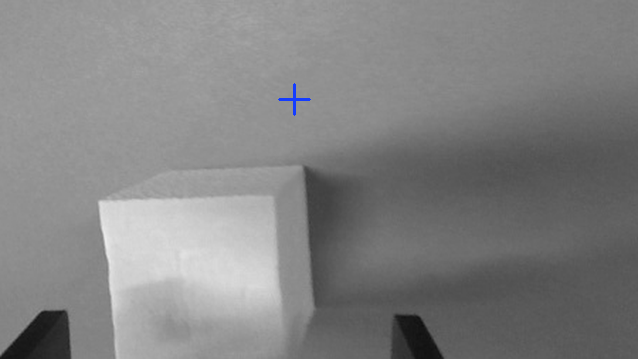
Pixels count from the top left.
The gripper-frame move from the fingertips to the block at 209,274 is 0.3 inches left, 0.5 inches up and 0.2 inches forward.
